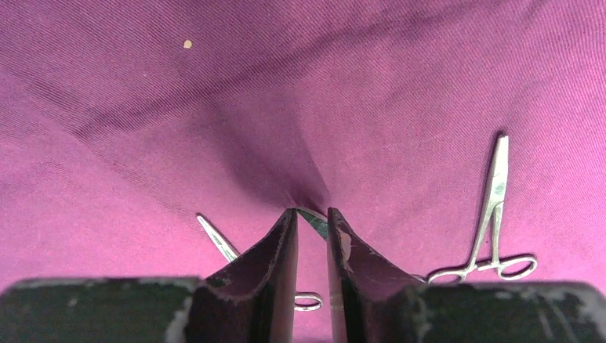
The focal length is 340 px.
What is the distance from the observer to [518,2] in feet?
0.281

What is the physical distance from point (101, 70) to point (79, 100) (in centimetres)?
1.5

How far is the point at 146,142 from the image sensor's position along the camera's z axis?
0.119m

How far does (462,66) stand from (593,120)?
61mm

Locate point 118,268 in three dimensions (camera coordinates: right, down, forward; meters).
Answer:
(-0.100, 0.053, 0.187)

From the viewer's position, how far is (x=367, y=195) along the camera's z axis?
0.483 feet

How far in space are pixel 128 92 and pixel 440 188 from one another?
0.124 metres

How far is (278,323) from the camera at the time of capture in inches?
2.88

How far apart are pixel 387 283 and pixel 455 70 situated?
68 mm

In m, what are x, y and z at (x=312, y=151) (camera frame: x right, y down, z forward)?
(0.004, -0.007, 0.126)

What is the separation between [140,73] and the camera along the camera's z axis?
0.327 feet

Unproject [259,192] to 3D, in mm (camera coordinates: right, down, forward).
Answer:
(-18, 9, 143)

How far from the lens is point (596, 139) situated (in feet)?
0.408

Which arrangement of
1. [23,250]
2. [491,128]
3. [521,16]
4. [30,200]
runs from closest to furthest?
[521,16], [491,128], [30,200], [23,250]

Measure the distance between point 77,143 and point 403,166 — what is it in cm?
11.8

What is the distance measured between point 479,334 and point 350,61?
0.271ft

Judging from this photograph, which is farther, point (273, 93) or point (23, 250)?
point (23, 250)

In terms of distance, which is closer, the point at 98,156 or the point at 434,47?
the point at 434,47

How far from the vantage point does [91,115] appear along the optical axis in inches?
4.34

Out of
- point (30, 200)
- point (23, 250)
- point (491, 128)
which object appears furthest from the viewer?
point (23, 250)

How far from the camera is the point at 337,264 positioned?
87 mm

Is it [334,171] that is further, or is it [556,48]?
[334,171]

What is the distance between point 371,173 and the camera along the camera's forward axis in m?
0.136
